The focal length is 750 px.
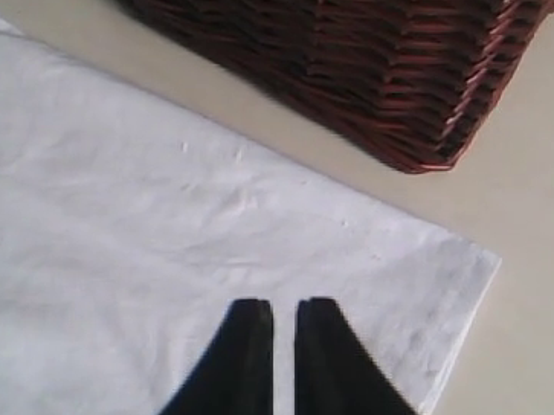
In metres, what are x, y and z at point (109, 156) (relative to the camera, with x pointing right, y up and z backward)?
(-0.100, 0.031, -0.448)

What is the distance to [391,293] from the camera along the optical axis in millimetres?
422

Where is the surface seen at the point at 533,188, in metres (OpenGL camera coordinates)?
(0.153, 0.012, -0.451)

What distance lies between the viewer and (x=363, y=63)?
0.393 m

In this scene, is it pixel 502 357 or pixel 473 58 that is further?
pixel 502 357

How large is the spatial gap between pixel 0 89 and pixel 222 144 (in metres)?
0.144

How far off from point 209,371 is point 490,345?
0.347m

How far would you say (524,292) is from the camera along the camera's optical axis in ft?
1.397

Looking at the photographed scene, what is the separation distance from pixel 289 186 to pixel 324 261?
0.049 metres

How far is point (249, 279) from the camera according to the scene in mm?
420

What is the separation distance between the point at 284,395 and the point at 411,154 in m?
0.154

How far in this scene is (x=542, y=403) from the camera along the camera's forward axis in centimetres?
40.3

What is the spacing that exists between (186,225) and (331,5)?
15.0 cm

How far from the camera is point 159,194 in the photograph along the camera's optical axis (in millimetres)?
439

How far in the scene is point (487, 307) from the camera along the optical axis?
422 millimetres

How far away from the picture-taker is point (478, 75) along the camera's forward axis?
368 mm

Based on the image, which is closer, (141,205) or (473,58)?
(473,58)

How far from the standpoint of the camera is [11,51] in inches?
18.78

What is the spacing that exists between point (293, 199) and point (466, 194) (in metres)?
0.103

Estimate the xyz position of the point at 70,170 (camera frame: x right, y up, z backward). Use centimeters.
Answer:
(-12.2, 2.2, -44.4)

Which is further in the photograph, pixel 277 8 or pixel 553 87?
pixel 553 87
